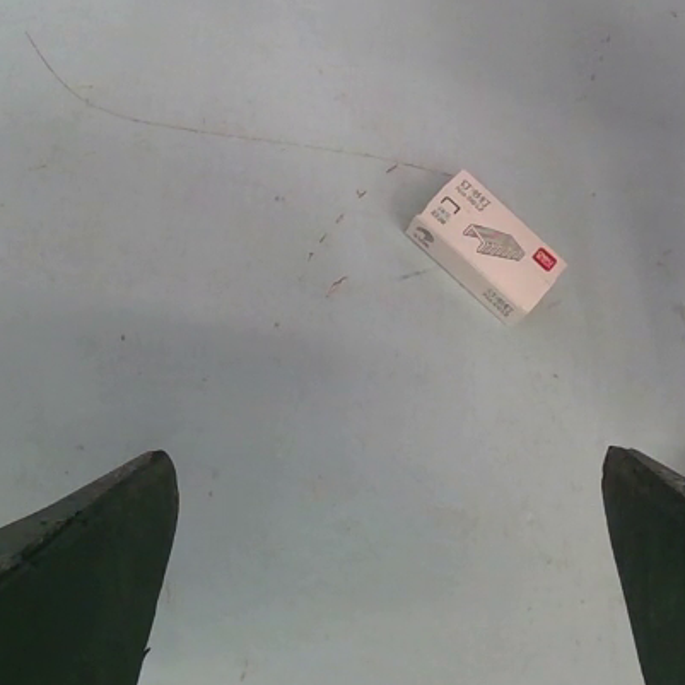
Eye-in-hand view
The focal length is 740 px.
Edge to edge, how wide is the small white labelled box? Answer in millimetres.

33 millimeters

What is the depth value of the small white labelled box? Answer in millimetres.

268 millimeters

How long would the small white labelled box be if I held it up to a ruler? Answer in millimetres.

54 millimeters

